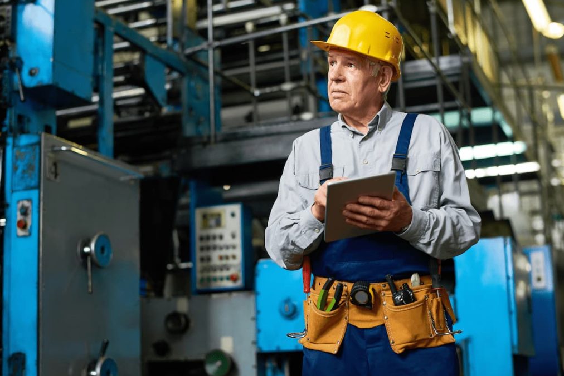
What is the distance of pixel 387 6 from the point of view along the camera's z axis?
4.29 metres

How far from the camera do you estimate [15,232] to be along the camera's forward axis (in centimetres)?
352

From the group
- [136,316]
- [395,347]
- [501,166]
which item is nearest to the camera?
[395,347]

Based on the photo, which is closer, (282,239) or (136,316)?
(282,239)

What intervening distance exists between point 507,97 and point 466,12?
9.13 metres

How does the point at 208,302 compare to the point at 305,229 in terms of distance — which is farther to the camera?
the point at 208,302

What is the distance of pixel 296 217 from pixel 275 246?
0.36 feet

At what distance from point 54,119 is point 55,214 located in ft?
2.28

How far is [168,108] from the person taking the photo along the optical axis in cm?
528

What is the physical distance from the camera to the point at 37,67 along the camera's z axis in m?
3.73

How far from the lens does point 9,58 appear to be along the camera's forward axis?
3772mm

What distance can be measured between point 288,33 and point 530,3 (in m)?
2.57

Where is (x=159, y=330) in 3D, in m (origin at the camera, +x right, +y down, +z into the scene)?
(-0.83, 0.96, 4.71)

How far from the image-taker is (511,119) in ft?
24.6

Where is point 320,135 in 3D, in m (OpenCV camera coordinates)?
(0.12, -0.16, 2.20)

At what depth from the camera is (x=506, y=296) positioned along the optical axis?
3.99 m

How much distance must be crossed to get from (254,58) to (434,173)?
4.18 metres

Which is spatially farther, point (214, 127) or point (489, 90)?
point (489, 90)

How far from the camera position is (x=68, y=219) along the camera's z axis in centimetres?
368

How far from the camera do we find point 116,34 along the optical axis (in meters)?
4.57

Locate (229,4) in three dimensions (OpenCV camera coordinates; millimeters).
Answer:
(-445, -1572, 5950)

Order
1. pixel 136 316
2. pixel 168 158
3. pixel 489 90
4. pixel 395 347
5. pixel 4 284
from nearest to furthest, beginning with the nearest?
pixel 395 347 < pixel 4 284 < pixel 136 316 < pixel 168 158 < pixel 489 90

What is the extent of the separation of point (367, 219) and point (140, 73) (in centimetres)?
334
